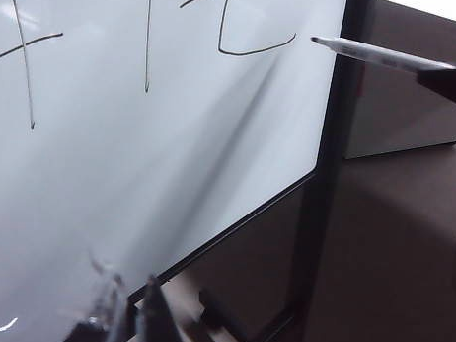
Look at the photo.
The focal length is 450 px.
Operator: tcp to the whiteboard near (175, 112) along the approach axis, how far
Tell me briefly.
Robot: Approx. 27.9 centimetres.
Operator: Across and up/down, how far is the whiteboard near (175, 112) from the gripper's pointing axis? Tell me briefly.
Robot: The gripper should go 0.6 centimetres right and 11.1 centimetres down.
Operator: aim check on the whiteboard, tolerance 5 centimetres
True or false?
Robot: False.
